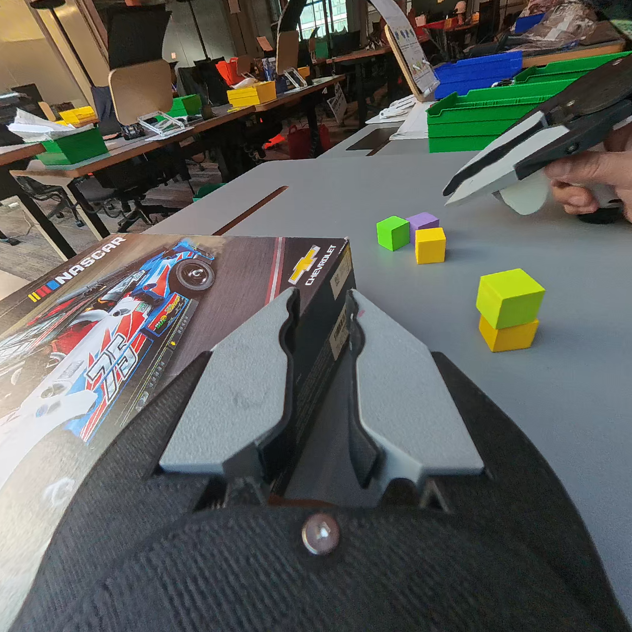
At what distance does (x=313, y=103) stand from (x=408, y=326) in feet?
9.954

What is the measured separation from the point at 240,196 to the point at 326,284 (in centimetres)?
46.5

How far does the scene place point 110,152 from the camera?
148.8cm

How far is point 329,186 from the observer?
0.531m

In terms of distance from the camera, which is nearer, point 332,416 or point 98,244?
point 332,416

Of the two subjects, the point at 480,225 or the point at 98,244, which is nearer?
the point at 98,244

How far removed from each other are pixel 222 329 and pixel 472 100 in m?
0.898

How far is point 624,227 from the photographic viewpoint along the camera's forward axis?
28.3 cm

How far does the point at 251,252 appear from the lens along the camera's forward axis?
23.5 cm

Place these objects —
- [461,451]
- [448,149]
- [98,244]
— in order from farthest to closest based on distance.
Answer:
[448,149] > [98,244] > [461,451]

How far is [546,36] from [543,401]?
1859 millimetres

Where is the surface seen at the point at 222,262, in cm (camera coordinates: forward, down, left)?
(23.3, -4.1, 7.1)

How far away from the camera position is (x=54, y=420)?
15.1 centimetres

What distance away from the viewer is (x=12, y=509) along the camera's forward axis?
120 millimetres

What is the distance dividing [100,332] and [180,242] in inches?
4.13

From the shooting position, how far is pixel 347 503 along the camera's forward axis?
0.517 ft

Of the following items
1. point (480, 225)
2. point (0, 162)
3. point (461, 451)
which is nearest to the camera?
point (461, 451)

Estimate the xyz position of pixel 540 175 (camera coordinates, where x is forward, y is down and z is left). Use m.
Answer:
(0.261, -0.122, -0.195)

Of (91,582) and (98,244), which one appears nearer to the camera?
(91,582)

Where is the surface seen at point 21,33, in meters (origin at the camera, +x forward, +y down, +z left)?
(4.941, -4.391, 4.577)

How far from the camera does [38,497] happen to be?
0.121 m

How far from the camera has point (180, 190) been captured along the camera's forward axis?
346.6 centimetres

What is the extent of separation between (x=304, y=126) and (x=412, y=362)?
15.221 feet
